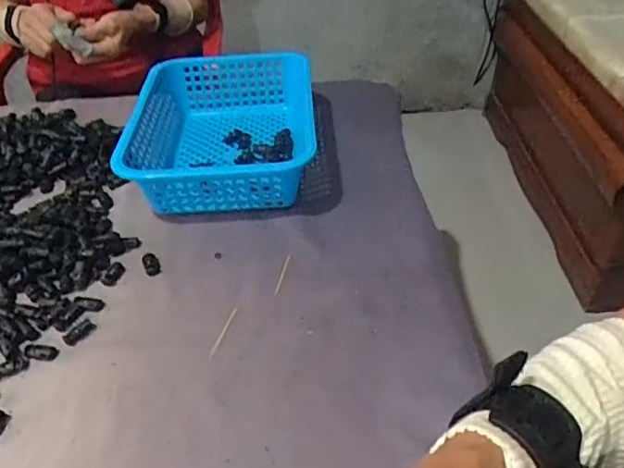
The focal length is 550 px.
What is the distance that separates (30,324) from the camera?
52.0cm

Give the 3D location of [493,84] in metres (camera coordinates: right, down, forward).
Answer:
(0.574, -0.471, 1.747)

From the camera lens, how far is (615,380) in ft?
0.948

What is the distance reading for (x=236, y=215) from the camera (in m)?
0.641

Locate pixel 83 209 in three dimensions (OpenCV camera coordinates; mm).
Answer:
(-265, -29, 644)

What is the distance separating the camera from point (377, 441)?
42.3 cm

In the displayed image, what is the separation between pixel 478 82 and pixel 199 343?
58.39 inches

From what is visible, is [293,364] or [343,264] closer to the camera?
[293,364]

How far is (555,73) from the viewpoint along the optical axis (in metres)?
1.018

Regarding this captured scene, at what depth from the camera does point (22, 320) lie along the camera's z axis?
523 millimetres

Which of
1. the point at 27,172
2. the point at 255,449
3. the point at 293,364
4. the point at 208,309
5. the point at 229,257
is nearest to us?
the point at 255,449

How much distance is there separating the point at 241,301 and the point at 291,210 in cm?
14.7

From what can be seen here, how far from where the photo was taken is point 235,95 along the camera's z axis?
82.0 centimetres

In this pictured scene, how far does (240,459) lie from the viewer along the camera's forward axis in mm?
417

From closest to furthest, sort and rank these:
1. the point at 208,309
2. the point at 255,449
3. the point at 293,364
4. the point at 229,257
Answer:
the point at 255,449, the point at 293,364, the point at 208,309, the point at 229,257

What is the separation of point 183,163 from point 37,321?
0.937ft

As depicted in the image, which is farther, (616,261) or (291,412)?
(616,261)

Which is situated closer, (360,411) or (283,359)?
(360,411)

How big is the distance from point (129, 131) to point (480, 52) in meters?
1.227

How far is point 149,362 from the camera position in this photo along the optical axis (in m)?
0.486

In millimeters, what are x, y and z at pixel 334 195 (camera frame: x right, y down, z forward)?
(28, -47, 673)

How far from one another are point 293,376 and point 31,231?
1.084ft

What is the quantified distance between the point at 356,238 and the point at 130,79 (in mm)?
600
